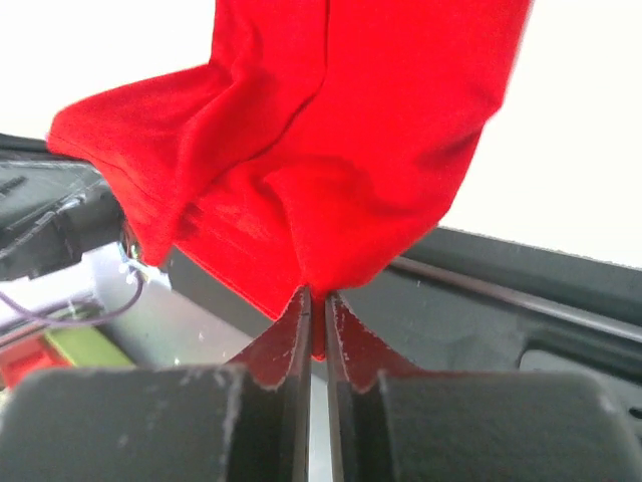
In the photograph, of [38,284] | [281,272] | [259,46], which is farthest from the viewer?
[38,284]

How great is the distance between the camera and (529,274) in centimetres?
20.3

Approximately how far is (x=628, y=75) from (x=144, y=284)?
58.0 cm

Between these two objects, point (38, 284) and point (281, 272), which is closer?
point (281, 272)

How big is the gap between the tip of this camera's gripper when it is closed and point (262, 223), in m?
0.053

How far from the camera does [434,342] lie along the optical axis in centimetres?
24.8

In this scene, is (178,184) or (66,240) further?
(66,240)

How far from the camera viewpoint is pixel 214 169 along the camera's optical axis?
7.90 inches

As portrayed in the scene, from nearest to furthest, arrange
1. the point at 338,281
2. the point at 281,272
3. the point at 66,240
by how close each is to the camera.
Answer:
the point at 338,281
the point at 281,272
the point at 66,240

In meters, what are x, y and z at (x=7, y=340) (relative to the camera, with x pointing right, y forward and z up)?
(-0.590, 0.727, -0.180)

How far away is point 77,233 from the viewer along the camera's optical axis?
47.1 cm

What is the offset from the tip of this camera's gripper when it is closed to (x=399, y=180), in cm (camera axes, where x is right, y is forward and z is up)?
(3.9, 3.7, 4.8)

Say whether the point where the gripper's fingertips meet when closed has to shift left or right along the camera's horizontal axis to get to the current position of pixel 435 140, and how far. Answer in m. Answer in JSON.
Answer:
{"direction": "right", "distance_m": 0.054}

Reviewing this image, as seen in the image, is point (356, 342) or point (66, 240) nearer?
point (356, 342)

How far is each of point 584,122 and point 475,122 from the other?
4.3 centimetres

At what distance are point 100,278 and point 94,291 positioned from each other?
0.089m

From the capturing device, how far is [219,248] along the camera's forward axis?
0.635 ft

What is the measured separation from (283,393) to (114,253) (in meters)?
0.655

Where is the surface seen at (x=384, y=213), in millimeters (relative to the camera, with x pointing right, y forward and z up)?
(30, 185, 15)

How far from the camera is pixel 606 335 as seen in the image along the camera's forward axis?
0.603 feet

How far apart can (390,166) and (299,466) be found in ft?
0.478

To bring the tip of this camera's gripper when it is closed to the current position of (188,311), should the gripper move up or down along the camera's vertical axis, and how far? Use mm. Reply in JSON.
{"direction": "down", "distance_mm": 68}

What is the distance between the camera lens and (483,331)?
225 millimetres

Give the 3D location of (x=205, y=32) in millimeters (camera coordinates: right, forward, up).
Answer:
(-86, 288, 157)

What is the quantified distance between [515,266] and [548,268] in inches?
0.62

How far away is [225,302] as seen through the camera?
0.418 meters

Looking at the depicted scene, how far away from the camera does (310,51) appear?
0.211m
